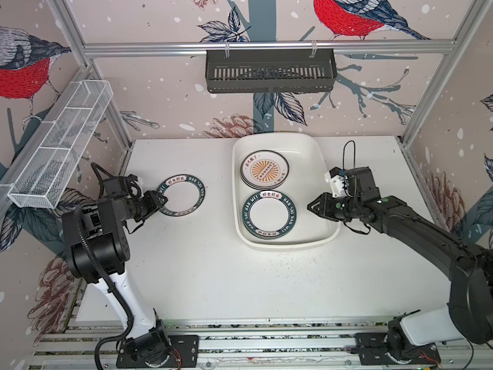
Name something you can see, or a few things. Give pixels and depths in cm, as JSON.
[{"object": "large orange sunburst plate", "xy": [262, 169], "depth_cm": 110.8}, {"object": "green rim plate beside bin", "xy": [270, 214], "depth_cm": 98.8}]
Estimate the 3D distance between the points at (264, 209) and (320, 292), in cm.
30.5
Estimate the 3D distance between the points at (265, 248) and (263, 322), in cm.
20.4
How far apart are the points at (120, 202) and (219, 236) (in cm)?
34.2
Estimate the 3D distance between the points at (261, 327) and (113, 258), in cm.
47.5
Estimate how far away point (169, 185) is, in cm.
108.6
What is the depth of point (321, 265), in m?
0.902
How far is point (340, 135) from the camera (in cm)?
126.5
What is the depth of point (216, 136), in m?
1.273
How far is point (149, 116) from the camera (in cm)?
119.2
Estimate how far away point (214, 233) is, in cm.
95.7
